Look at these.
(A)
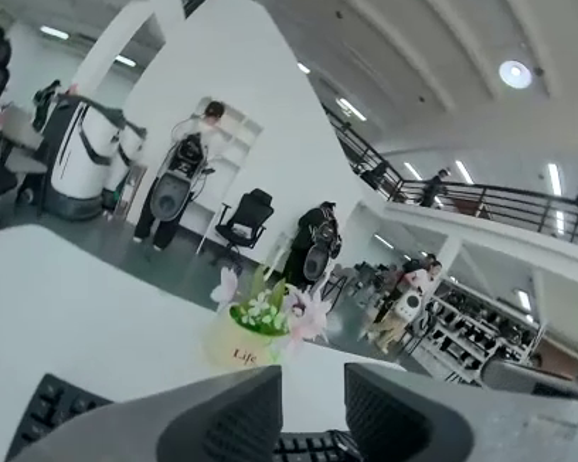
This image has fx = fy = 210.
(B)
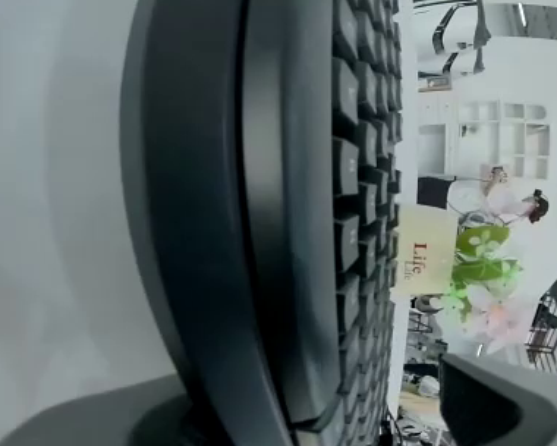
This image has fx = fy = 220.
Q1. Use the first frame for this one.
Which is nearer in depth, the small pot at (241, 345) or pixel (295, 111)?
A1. small pot at (241, 345)

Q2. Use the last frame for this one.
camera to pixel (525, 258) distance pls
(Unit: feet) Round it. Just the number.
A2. 5

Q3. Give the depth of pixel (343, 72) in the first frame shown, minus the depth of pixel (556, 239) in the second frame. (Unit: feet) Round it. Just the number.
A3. 13

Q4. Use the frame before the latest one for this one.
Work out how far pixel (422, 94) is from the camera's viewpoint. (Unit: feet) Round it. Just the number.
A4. 14

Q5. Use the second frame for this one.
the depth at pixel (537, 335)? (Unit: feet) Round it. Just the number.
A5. 7

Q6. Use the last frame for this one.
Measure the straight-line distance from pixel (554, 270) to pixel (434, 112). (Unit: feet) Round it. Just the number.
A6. 8

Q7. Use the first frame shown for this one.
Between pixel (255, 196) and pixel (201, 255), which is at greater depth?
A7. pixel (255, 196)

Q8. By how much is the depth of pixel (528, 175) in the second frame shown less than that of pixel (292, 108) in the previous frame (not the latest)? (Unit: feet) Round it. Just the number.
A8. 5

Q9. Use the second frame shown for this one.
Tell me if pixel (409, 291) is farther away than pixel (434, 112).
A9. No.

